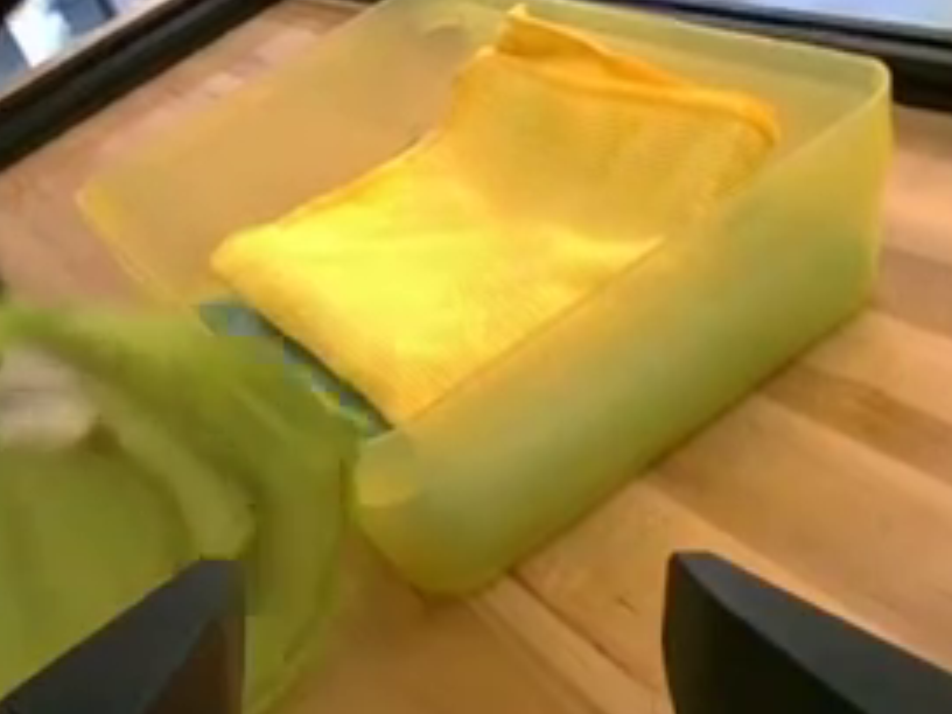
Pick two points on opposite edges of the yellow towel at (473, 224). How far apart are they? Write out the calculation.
Actual size ≈ 14.2 cm
Edge pixels: (314, 351), (668, 71)
Size in the image = √((668 − 314)² + (351 − 71)²) = 451 px
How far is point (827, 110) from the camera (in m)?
0.311
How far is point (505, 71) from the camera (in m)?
0.410
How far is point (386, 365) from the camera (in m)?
0.338
